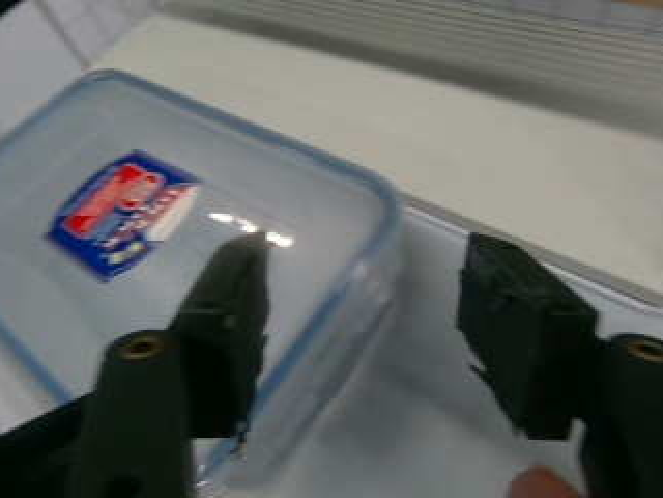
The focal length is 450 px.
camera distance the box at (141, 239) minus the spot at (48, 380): 2cm
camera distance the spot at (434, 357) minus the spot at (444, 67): -7cm
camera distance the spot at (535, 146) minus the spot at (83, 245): 6cm
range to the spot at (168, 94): 21cm
